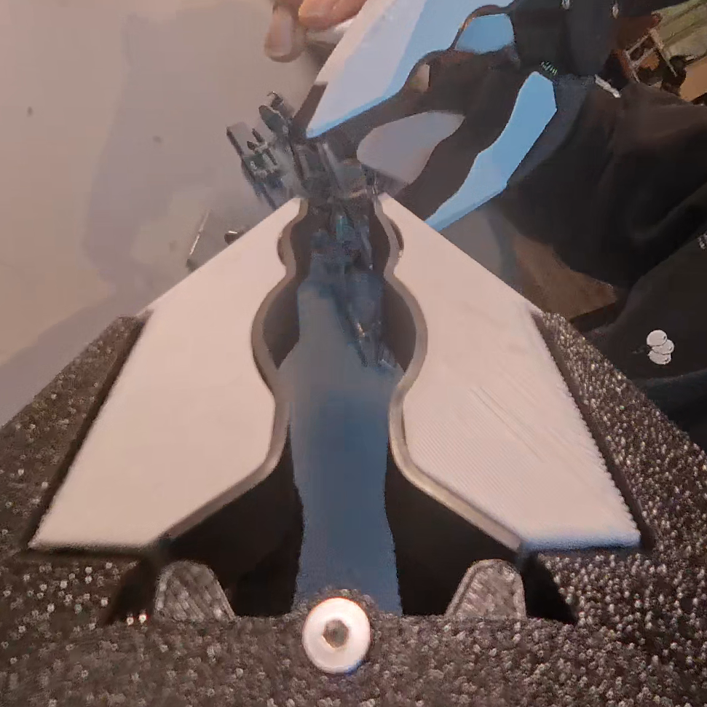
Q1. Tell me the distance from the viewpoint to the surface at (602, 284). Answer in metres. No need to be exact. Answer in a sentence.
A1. Seen from the camera, the surface at (602, 284) lies at a depth of 0.46 metres.

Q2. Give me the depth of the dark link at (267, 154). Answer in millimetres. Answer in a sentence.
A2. The estimated depth of the dark link at (267, 154) from the camera is 226 millimetres.

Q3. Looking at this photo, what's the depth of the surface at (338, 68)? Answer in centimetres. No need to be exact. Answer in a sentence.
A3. The z-distance from the camera to the surface at (338, 68) is 14 centimetres.

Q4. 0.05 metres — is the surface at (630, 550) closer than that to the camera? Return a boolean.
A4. False

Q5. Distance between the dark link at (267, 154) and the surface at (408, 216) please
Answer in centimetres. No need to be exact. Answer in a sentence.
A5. Measured point to point, the dark link at (267, 154) and the surface at (408, 216) are 13 centimetres apart.

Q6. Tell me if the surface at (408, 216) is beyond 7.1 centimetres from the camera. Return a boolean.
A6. True

